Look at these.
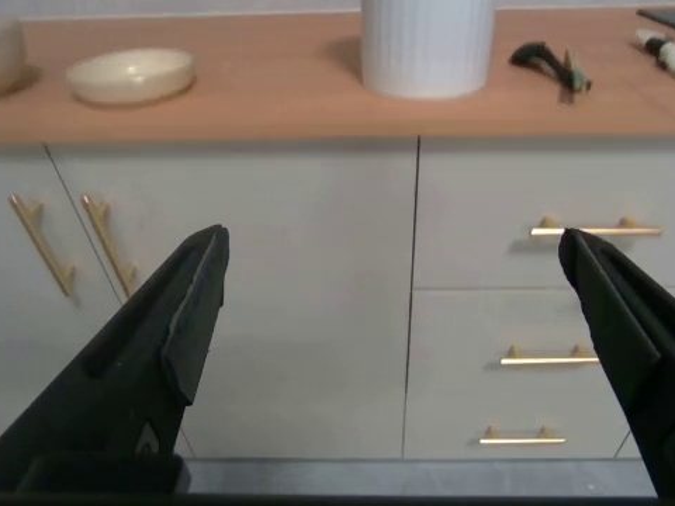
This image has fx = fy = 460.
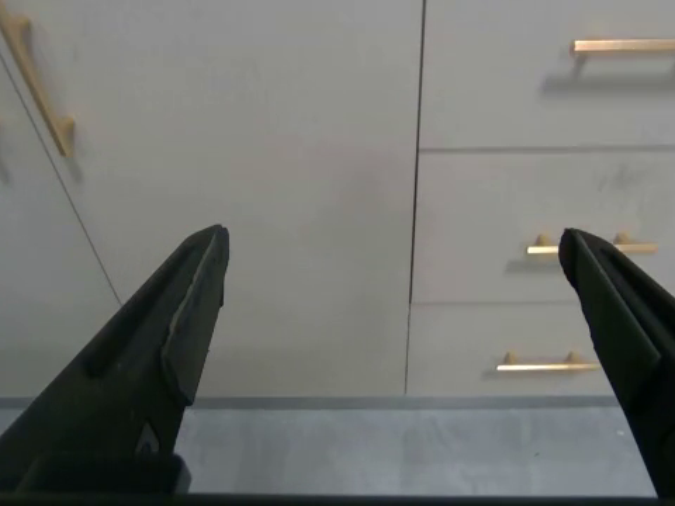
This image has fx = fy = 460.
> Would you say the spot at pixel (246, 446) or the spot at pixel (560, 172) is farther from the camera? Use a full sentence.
For the spot at pixel (246, 446) versus the spot at pixel (560, 172), the deeper object is the spot at pixel (246, 446).
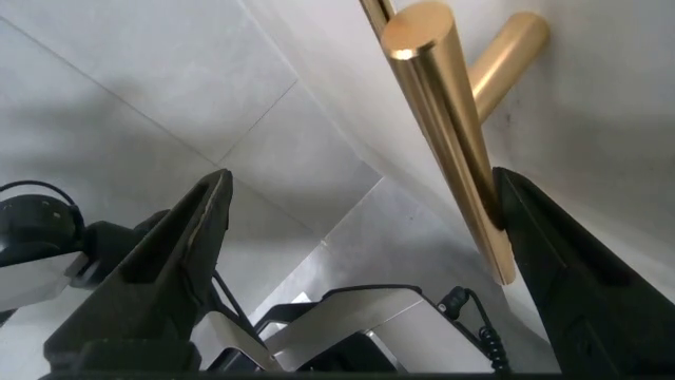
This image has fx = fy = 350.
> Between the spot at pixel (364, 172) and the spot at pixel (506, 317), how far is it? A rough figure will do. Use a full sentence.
From the spot at pixel (506, 317) to the spot at pixel (364, 172) it is 41 cm.
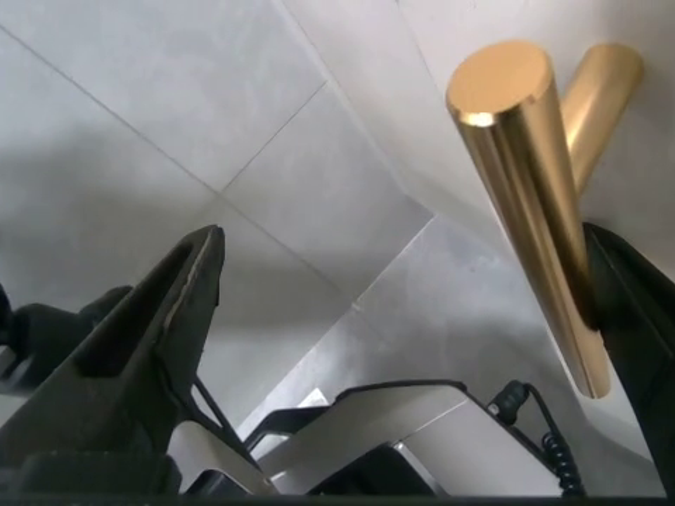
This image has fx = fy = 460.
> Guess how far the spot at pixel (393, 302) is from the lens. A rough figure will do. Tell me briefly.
The depth of the spot at pixel (393, 302) is 87 cm.
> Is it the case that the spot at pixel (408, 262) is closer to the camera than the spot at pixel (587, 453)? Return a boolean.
False
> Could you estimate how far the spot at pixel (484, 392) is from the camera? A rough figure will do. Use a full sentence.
In camera coordinates, the spot at pixel (484, 392) has a depth of 71 cm.
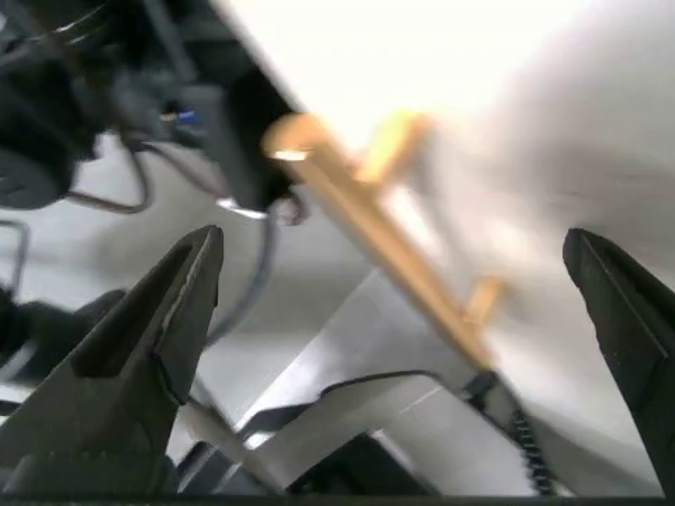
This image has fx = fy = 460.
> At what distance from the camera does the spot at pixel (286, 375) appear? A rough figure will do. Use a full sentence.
The range from the camera to the spot at pixel (286, 375) is 96 cm.
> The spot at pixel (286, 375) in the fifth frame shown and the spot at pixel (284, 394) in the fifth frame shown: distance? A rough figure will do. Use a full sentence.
The segment joining the spot at pixel (286, 375) in the fifth frame shown and the spot at pixel (284, 394) in the fifth frame shown has a length of 4 cm.
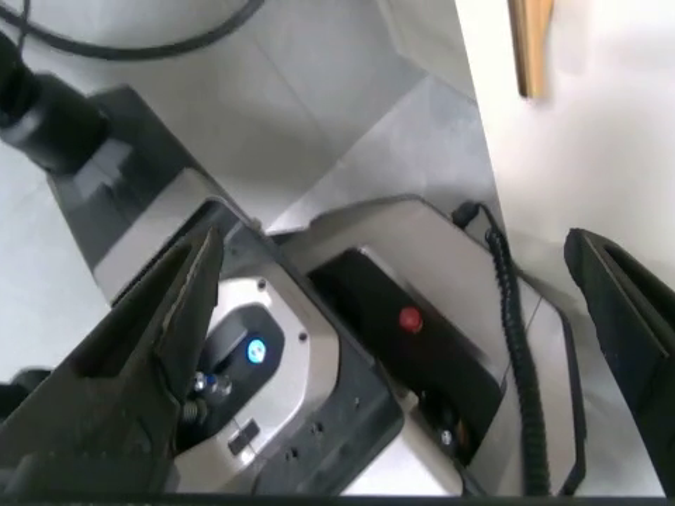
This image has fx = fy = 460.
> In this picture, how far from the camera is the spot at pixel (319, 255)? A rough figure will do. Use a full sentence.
From where the picture was taken, the spot at pixel (319, 255) is about 74 cm away.
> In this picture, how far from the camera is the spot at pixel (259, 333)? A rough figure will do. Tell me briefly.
The spot at pixel (259, 333) sits 45 cm from the camera.
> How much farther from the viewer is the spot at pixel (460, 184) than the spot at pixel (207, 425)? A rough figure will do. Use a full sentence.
The range offset of the spot at pixel (460, 184) beyond the spot at pixel (207, 425) is 37 cm.
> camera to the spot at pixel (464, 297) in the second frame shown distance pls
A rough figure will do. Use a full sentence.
The camera is separated from the spot at pixel (464, 297) in the second frame shown by 55 cm.
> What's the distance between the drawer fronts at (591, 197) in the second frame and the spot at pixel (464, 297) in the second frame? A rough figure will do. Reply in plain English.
Straight-line distance, the drawer fronts at (591, 197) in the second frame to the spot at pixel (464, 297) in the second frame: 18 cm.
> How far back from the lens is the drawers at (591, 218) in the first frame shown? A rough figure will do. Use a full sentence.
From the look of it, the drawers at (591, 218) in the first frame shown is 47 cm from the camera.
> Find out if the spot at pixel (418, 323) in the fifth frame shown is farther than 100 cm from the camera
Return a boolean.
False
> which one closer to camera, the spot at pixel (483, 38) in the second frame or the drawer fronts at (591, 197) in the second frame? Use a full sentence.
From the camera's viewpoint, the closer of the spot at pixel (483, 38) in the second frame and the drawer fronts at (591, 197) in the second frame is the spot at pixel (483, 38) in the second frame.
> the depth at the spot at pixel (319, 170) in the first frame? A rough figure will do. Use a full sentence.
The range from the camera to the spot at pixel (319, 170) in the first frame is 45 cm.
